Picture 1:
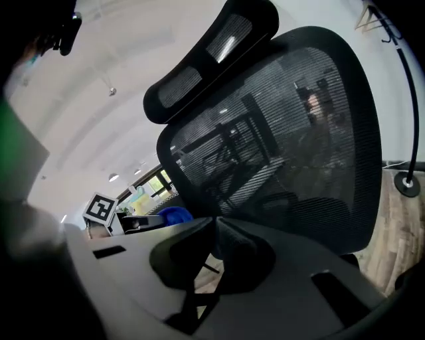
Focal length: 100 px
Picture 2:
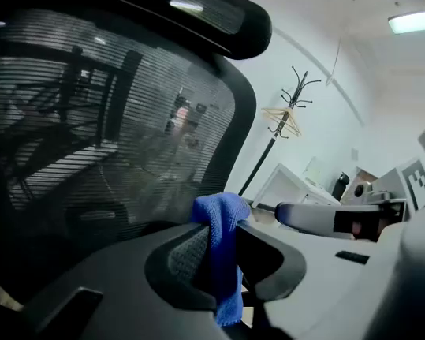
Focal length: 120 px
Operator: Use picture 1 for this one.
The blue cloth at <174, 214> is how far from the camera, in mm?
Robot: The blue cloth at <174, 214> sits about 259 mm away.
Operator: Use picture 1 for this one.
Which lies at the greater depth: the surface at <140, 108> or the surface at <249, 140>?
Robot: The surface at <140, 108>, I'd say.
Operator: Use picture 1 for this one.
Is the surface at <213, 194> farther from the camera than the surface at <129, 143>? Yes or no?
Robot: No.
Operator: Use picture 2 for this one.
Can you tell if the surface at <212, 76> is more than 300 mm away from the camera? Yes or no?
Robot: No.
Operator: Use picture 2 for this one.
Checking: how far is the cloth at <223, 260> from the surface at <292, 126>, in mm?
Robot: About 1257 mm.
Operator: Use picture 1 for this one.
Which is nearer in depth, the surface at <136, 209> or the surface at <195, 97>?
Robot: It looks like the surface at <195, 97> is nearer.
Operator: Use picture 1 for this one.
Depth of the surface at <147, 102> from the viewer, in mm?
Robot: The surface at <147, 102> sits about 209 mm away.
